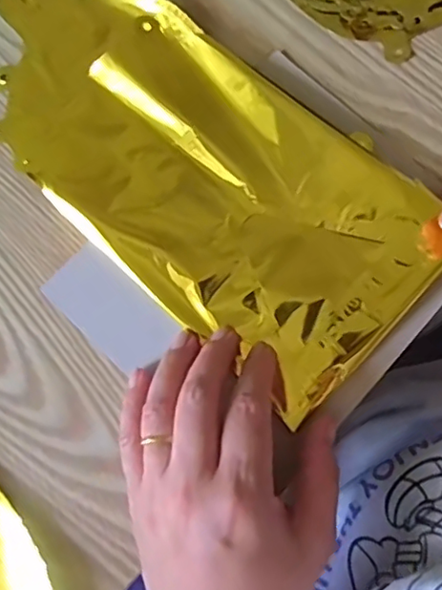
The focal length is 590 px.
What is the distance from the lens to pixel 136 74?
1.102ft

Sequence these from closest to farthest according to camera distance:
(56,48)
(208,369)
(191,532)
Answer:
(191,532), (208,369), (56,48)

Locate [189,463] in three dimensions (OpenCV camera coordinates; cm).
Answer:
(-1.3, 7.1, 25.6)

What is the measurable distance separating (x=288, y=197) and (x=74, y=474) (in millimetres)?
182

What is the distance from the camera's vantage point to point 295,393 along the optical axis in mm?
303

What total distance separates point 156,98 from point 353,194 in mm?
125

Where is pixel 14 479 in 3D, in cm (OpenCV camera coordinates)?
(-10.5, 9.3, 30.8)

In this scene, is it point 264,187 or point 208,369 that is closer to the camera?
point 208,369

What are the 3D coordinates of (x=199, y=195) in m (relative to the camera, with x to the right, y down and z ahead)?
(-0.012, -0.055, 0.321)

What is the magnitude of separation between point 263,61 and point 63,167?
0.13 metres

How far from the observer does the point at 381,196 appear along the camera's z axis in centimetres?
30.9

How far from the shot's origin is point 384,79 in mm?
333

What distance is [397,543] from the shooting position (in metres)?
0.32

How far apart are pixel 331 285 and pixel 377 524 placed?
5.49 inches

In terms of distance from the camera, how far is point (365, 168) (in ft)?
1.01

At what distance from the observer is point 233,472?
250mm

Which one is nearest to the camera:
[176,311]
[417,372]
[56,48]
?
[176,311]

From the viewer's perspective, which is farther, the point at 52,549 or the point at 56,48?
the point at 56,48

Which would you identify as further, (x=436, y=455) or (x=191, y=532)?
(x=436, y=455)

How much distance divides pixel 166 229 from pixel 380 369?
0.14 m

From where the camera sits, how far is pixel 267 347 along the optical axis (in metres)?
0.31

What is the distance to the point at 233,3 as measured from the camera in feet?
1.13

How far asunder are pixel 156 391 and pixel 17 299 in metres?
0.10
